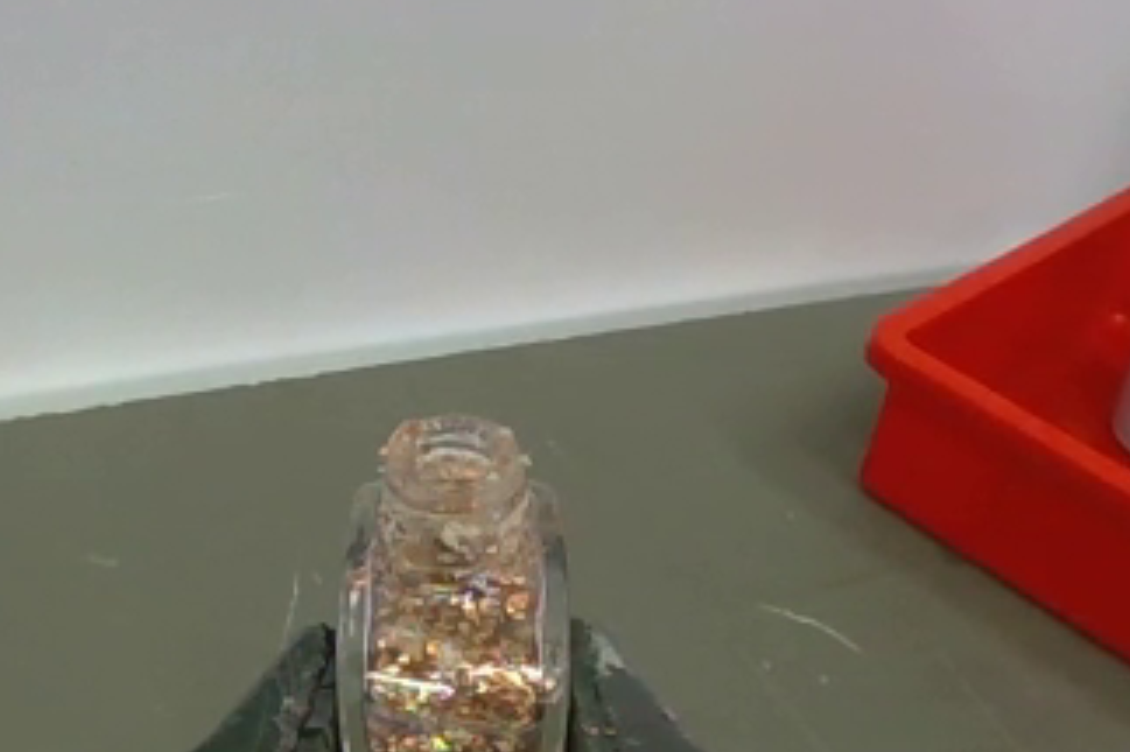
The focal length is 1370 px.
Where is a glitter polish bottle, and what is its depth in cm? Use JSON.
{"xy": [456, 603], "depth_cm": 11.9}
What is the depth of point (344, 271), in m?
0.627
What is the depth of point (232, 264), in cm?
59.9
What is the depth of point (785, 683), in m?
0.494
